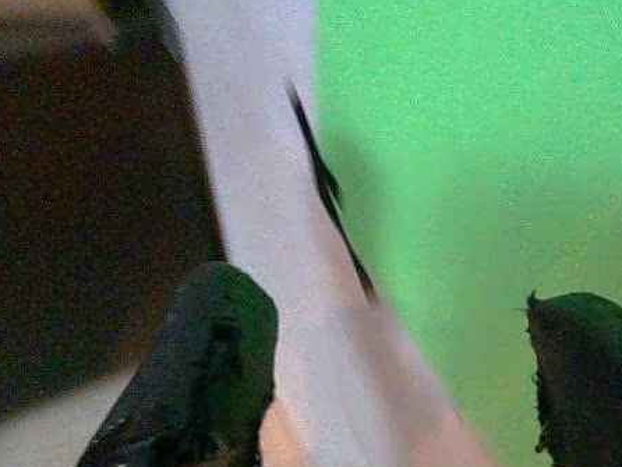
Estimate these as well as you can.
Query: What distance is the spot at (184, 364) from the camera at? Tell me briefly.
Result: The spot at (184, 364) has a depth from the camera of 6.9cm.
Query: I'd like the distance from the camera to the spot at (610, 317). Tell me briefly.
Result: The spot at (610, 317) lies at roughly 8.0cm from the camera.
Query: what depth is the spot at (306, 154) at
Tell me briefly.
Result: Seen from the camera, the spot at (306, 154) lies at a depth of 30.4cm.
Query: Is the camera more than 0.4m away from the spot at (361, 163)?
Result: no
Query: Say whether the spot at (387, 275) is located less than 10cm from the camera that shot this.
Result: no
